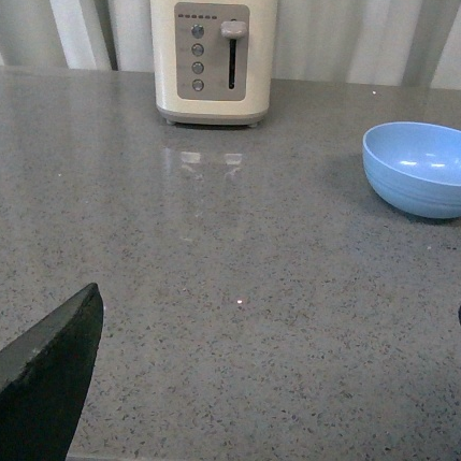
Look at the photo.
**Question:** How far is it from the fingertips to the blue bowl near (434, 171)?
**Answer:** 42.2 cm, roughly.

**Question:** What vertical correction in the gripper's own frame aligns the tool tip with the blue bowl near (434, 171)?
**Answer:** Move 12.7 cm down.

